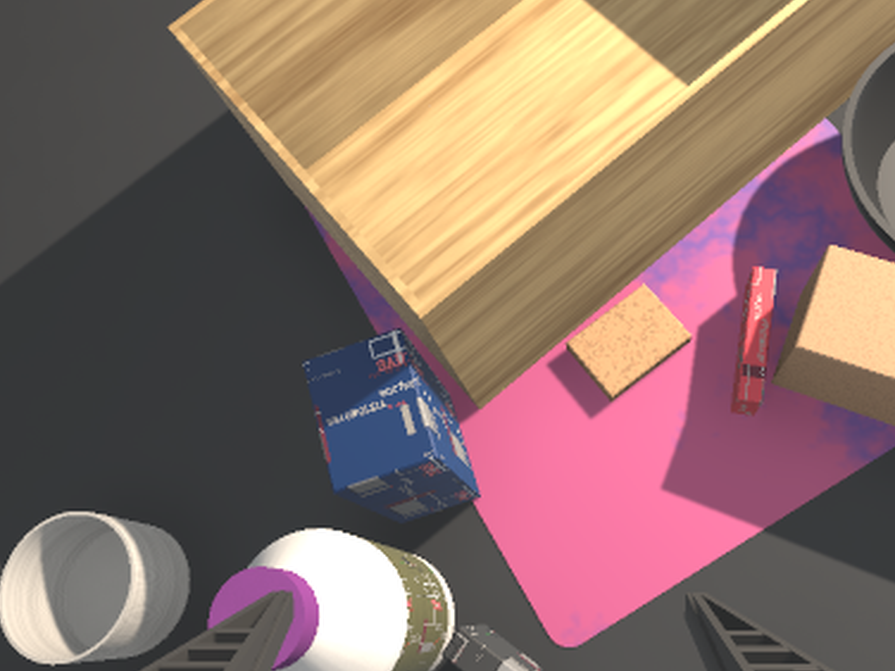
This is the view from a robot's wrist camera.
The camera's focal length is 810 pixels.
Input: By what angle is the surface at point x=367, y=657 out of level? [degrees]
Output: 60
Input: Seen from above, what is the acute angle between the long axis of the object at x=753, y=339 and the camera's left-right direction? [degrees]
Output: 77
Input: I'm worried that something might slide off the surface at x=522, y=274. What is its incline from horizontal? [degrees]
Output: 90
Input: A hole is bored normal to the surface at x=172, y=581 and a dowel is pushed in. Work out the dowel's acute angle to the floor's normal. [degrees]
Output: 89
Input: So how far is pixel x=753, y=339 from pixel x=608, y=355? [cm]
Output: 7
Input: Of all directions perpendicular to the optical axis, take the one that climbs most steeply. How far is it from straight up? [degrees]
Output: 68
